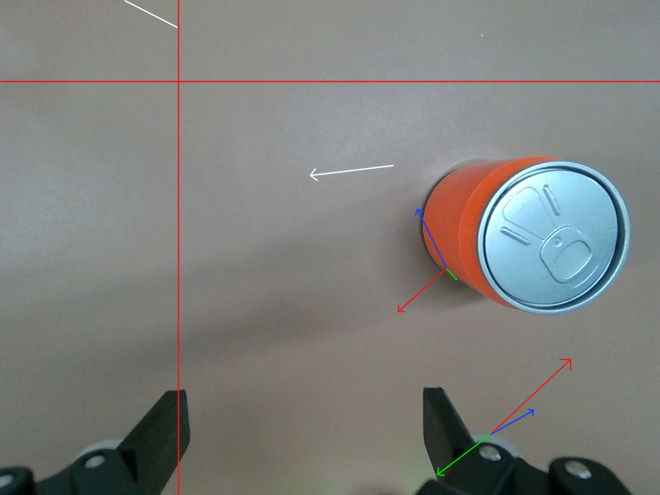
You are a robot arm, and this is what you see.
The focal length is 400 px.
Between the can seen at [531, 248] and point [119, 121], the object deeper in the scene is point [119, 121].
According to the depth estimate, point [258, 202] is 61.1 centimetres from the camera.
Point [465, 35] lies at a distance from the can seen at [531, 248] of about 34.7 centimetres.
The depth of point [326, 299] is 63.9 centimetres.
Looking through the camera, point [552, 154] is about 61.0 centimetres away.
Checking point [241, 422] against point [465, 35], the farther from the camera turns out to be point [241, 422].
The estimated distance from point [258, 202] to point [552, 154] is 45.8 centimetres.
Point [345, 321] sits 64.6 centimetres from the camera.
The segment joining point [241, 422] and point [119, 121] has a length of 51.5 centimetres.
